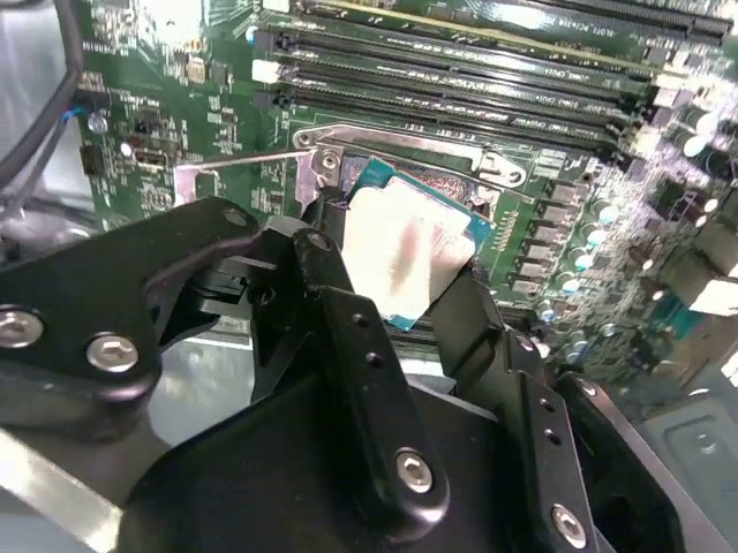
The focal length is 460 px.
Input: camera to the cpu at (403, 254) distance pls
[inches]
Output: The camera is 5.5 in from the cpu at (403, 254).
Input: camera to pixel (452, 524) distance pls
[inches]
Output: The camera is 2.6 in from pixel (452, 524).
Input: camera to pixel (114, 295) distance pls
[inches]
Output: The camera is 2.7 in from pixel (114, 295).
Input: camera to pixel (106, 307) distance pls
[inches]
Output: The camera is 2.6 in from pixel (106, 307).
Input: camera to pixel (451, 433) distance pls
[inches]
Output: The camera is 3.2 in from pixel (451, 433).
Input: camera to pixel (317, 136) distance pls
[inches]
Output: The camera is 7.6 in from pixel (317, 136).
